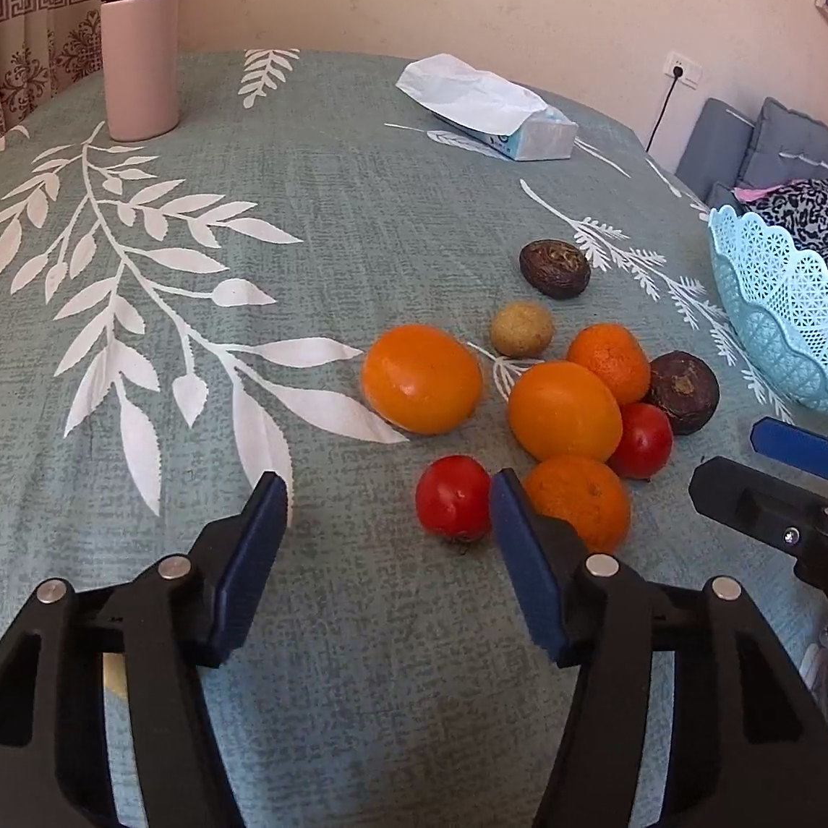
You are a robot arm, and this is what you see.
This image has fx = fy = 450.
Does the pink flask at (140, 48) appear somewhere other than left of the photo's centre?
No
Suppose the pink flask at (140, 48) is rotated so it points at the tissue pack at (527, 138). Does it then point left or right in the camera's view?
Right
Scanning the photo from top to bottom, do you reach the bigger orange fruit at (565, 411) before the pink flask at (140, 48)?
No
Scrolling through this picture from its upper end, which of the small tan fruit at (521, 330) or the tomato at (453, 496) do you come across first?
The small tan fruit
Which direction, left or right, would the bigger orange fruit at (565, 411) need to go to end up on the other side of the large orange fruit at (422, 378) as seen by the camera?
Left
